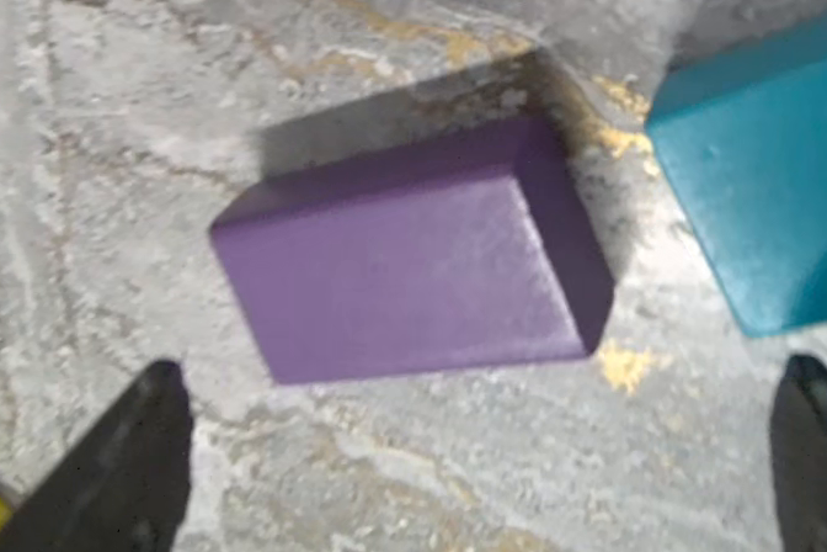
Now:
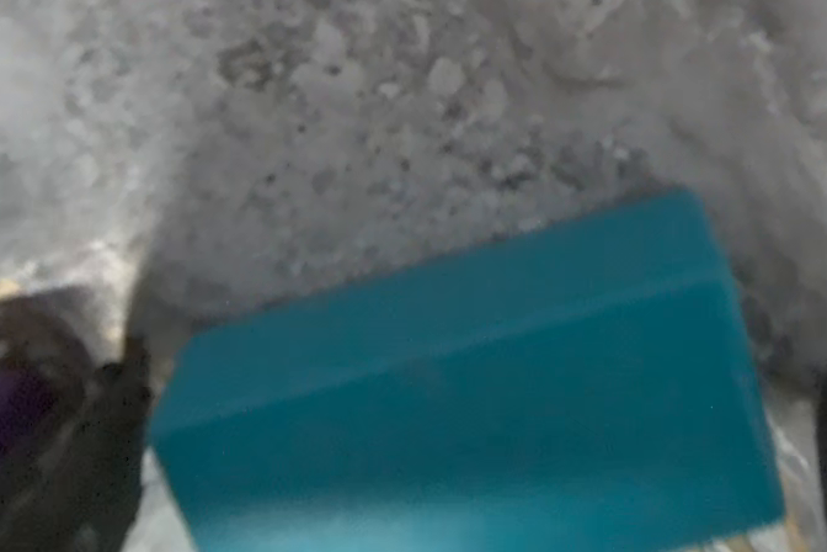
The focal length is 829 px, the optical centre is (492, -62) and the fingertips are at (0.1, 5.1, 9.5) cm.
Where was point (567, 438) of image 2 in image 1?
out of view
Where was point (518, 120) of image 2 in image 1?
out of view
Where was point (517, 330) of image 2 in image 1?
out of view
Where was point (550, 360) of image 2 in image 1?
out of view
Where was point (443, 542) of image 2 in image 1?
out of view
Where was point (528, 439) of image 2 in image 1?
out of view
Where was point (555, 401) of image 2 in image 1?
out of view
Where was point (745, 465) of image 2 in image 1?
out of view
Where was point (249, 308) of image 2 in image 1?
[713, 50]
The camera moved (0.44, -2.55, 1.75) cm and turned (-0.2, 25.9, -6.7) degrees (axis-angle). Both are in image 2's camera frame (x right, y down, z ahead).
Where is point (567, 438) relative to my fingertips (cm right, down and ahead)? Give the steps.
Same point in image 1: out of view, so can't triangulate
Depth by eye ≈ 8.3 cm
Right of the camera ≈ 0.8 cm
Down from the camera ≈ 4.7 cm
Offset = (right, down, depth) − fingertips = (0.8, 4.7, 8.3) − (0.1, 5.1, 9.5) = (0.7, -0.4, -1.2) cm
Is that point where the fingertips would close? yes
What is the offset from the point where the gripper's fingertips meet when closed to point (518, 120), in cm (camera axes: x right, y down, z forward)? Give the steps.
Same point in image 1: out of view, so can't triangulate
Depth by eye ≈ 9.2 cm
Right of the camera = (x − centre x) × depth / focal length = (518 − 492) × 9.2 / 829 = 0.3 cm
Down from the camera = (y − centre y) × depth / focal length = (120 − (-62)) × 9.2 / 829 = 2.0 cm
Offset = (right, down, depth) − fingertips = (0.3, 2.0, 9.2) − (0.1, 5.1, 9.5) = (0.2, -3.1, -0.3) cm
Is that point where the fingertips would close? no
